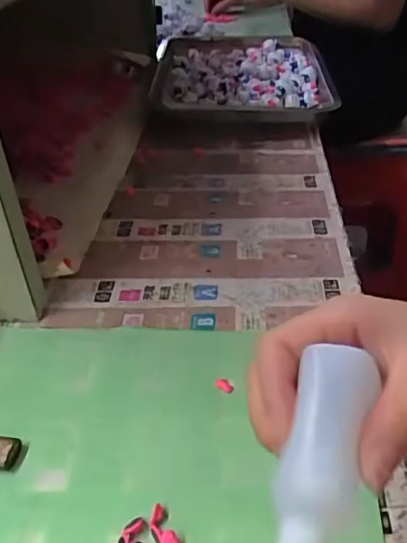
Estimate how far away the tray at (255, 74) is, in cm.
77.4
